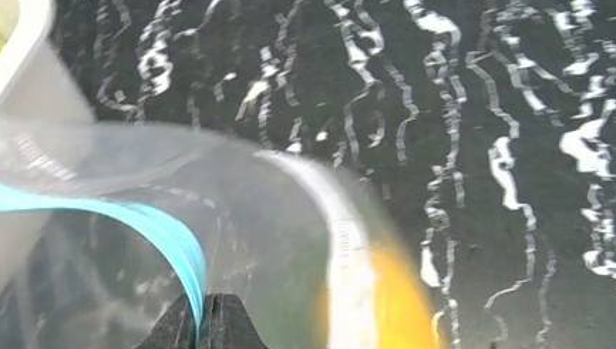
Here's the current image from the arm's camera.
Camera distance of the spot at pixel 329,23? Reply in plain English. The spot at pixel 329,23 appears at a camera distance of 49.3 cm.
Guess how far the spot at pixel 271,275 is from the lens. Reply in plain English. The z-distance from the camera to the spot at pixel 271,275 is 41.8 cm.
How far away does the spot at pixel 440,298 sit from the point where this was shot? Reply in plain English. The estimated depth of the spot at pixel 440,298 from the camera is 39.6 cm.
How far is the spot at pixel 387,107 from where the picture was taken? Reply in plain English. The spot at pixel 387,107 is at a depth of 45.7 cm.
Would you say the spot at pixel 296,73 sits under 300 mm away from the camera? no
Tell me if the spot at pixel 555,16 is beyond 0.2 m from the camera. yes
